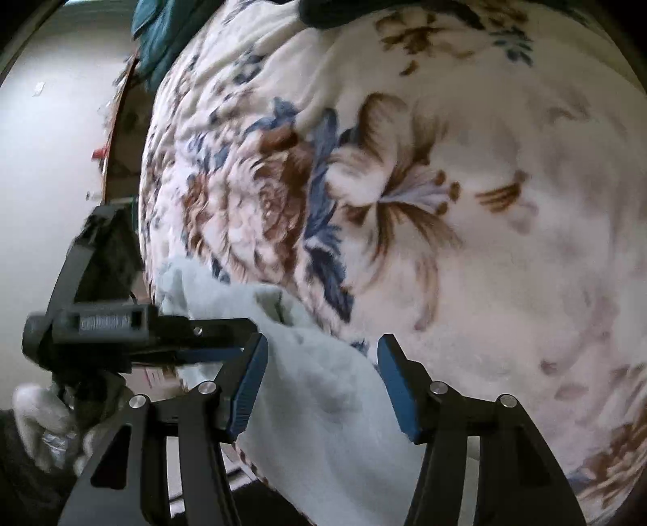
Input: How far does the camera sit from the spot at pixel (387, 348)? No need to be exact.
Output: approx. 4 inches
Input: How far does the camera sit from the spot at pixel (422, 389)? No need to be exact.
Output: approx. 3 inches
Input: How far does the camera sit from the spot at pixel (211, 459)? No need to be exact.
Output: approx. 2 inches
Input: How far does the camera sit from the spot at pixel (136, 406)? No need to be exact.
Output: approx. 2 inches
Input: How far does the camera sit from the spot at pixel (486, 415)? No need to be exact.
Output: approx. 2 inches
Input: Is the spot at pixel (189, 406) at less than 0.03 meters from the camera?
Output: nope
